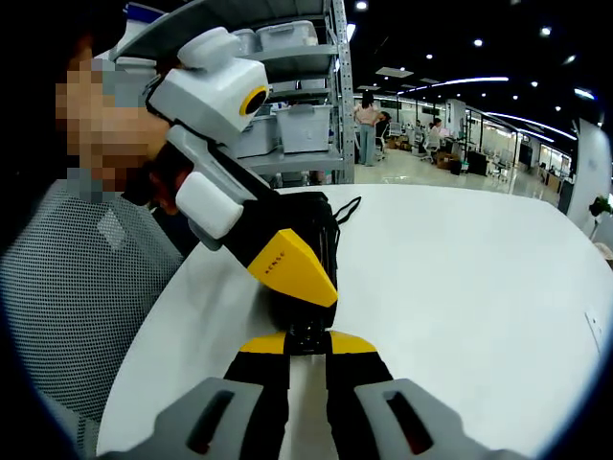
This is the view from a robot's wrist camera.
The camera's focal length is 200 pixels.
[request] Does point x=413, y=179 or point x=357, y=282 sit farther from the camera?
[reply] point x=413, y=179
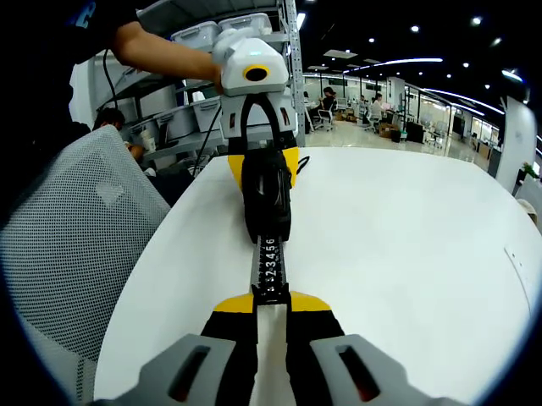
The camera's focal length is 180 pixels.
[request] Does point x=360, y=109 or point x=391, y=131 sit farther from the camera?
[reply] point x=360, y=109
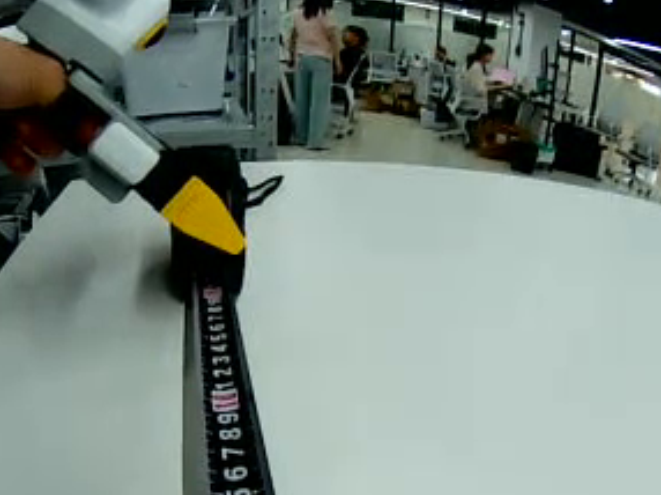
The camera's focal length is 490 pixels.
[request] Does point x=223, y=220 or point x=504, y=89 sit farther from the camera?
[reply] point x=504, y=89
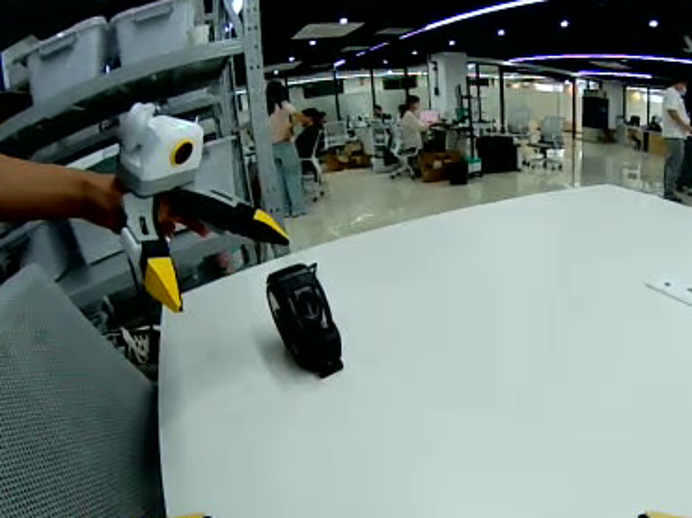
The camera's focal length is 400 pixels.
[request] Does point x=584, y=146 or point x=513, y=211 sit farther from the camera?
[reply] point x=584, y=146
